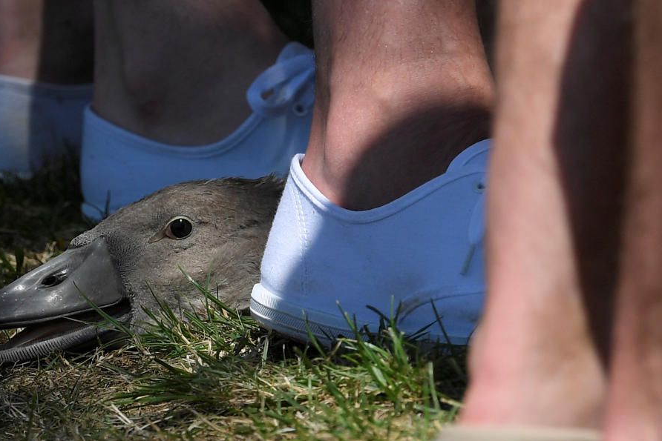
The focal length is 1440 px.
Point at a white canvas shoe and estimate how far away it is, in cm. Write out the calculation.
Position in the image: (229, 156)
Opposite edges: (82, 187), (312, 101)
Size in the image = √((312 − 82)² + (187 − 101)²) = 246 px
Physical size ≈ 15.0 cm
Depth = focal length × physical size / size in the image = 1440 × 15.0 / 246 = 87.8 cm
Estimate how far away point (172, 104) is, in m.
0.896
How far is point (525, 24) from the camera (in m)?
0.512
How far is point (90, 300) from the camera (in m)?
0.726
